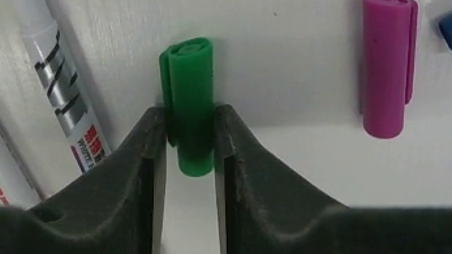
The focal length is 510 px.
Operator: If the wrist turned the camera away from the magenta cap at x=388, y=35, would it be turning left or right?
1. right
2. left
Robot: 2
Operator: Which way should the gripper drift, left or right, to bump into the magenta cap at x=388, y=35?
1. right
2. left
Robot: 1
